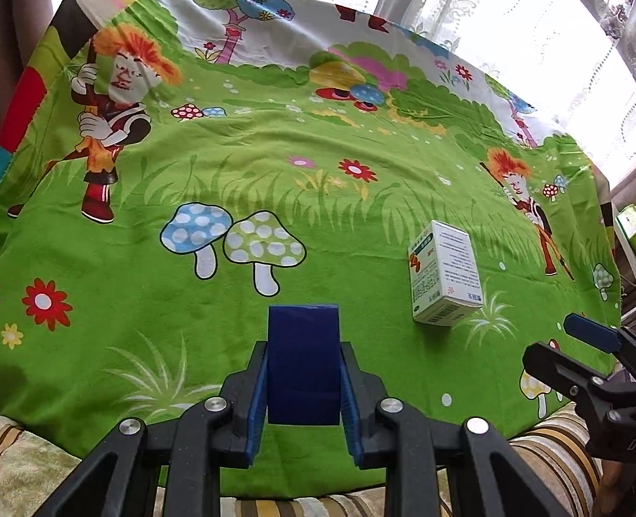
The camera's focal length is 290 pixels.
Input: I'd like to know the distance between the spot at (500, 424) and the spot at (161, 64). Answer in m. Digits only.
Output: 0.498
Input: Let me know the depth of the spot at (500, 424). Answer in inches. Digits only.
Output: 6.8
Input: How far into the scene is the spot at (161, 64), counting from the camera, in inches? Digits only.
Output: 9.8
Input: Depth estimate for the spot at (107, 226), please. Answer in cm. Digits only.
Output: 16.1
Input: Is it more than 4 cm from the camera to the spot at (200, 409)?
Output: yes
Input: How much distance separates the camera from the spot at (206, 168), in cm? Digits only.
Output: 22.8
